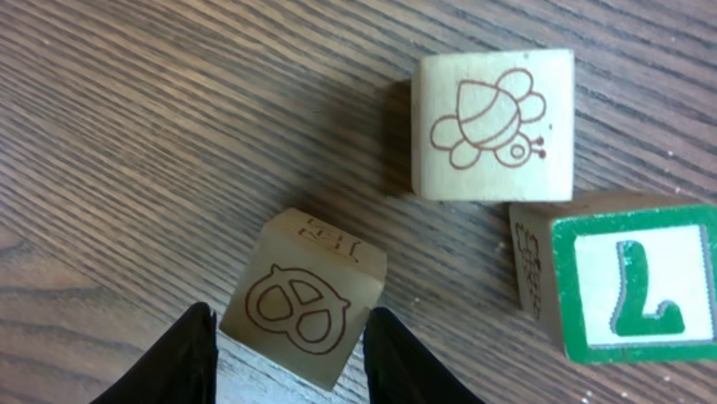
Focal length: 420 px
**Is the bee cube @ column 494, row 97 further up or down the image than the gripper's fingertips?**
Up.

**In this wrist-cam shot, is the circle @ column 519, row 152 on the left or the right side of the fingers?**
Right.

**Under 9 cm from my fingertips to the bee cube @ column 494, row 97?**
Yes.

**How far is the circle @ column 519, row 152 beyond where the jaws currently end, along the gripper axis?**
About 0.2 in.

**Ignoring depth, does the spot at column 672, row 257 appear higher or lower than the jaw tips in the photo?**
Higher.

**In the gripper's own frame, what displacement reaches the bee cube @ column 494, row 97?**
Right 1.5 in / up 2.0 in / forward 0.4 in.

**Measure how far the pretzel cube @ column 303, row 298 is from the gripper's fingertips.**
About 0.4 in.

